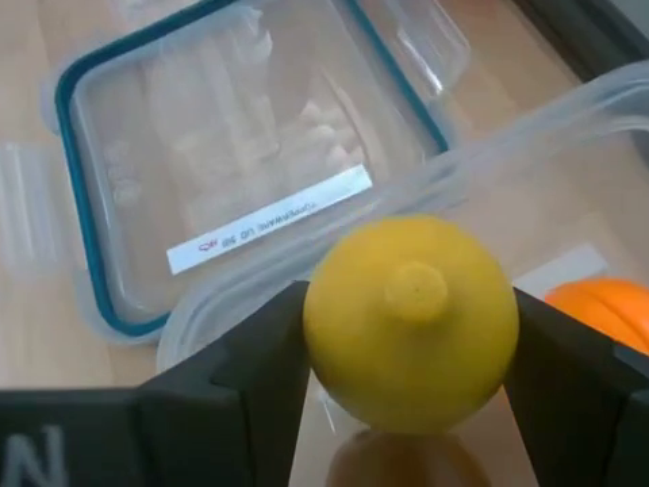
If the robot grabbed the round yellow toy lemon when it meant to grab the orange toy fruit located at (609, 303), did it err to the right or left?
A. right
B. left
B.

Which would a lidar pulse from the camera bounce back from later: the orange toy fruit located at (609, 303) or the round yellow toy lemon?
A. the orange toy fruit
B. the round yellow toy lemon
A.

Assuming the lens faces north, is the orange toy fruit located at (609, 303) east or west of the round yellow toy lemon?
A. east
B. west
A.

If this photo were converted to a disparity image with closer points shown lighter, which would be darker, the orange toy fruit located at (609, 303) or the round yellow toy lemon?
A. the round yellow toy lemon
B. the orange toy fruit
B.

